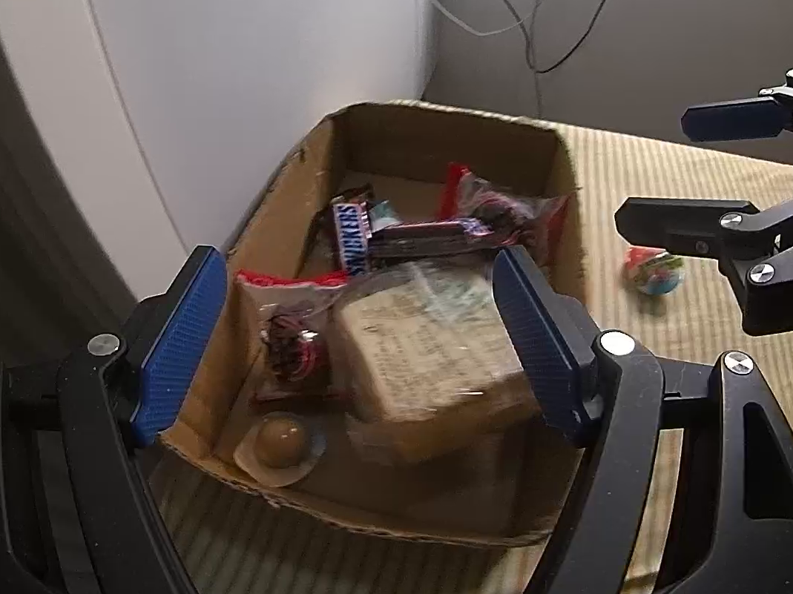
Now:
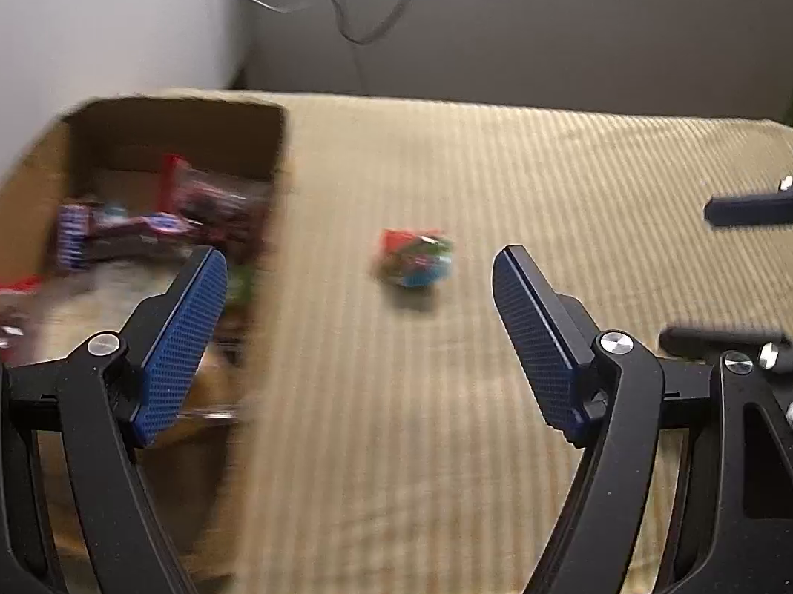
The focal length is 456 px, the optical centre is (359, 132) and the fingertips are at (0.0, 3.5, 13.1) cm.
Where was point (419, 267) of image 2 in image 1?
[658, 278]
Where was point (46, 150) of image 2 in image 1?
[315, 148]
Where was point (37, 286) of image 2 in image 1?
[341, 281]
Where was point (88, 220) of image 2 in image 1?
[366, 219]
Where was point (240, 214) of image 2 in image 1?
[527, 224]
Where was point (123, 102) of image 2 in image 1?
[395, 109]
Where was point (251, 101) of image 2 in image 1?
[525, 123]
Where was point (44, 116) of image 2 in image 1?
[314, 116]
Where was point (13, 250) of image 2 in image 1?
[289, 244]
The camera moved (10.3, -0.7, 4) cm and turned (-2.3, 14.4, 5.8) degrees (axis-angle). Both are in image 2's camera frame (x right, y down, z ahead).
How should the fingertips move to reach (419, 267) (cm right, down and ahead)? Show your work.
Match in image 1: (658, 278)
Lens distortion: too large to triangulate
Depth by eye ~ 23.9 cm
Right of the camera ~ 3.3 cm
Down from the camera ~ 7.4 cm
From the fingertips = (right, down, depth) - fingertips = (3.3, 7.4, 23.9) - (0.0, 3.5, 13.1) = (3.3, 3.9, 10.8) cm
If I closed now, would that point be between the fingertips? no
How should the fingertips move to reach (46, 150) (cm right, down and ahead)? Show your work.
Match in image 1: (315, 148)
Lens distortion: too large to triangulate
Depth by eye ~ 24.9 cm
Right of the camera ~ -20.6 cm
Down from the camera ~ 1.2 cm
From the fingertips = (right, down, depth) - fingertips = (-20.6, 1.2, 24.9) - (0.0, 3.5, 13.1) = (-20.6, -2.3, 11.8) cm
If I closed now, would that point be between the fingertips? no
